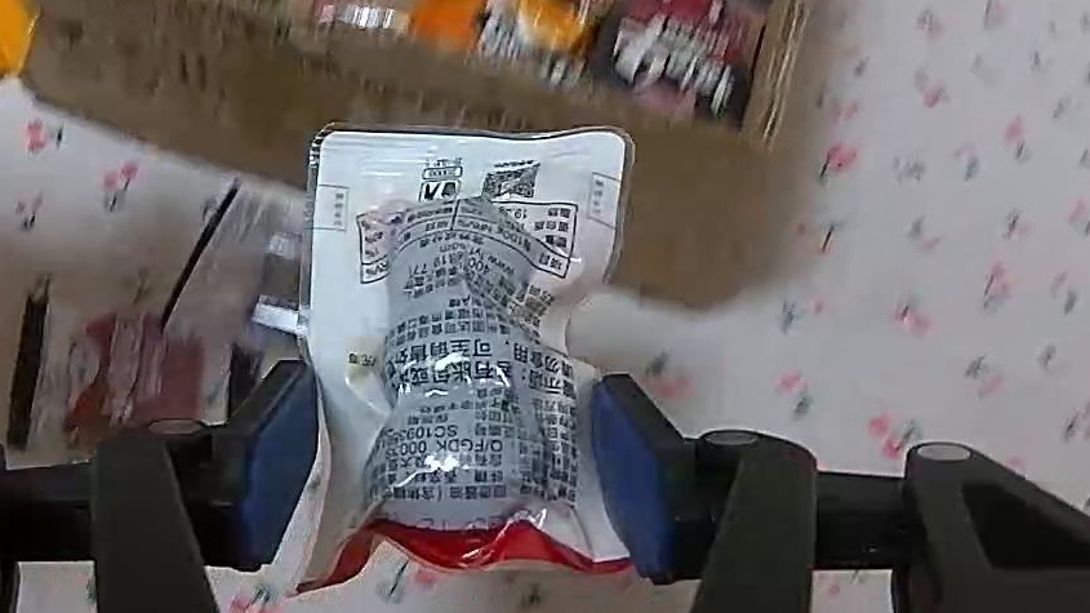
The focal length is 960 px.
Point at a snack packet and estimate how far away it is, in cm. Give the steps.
Pixel: (457, 252)
Edge pixels: (308, 357), (573, 357)
Size in the image = 573 − 308 = 265 px
Actual size ≈ 4.1 cm
Distance from the camera = focal length × actual size / size in the image = 960 × 4.1 / 265 = 14.9 cm
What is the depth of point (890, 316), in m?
0.280
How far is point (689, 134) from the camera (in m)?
0.227
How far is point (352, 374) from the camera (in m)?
0.142
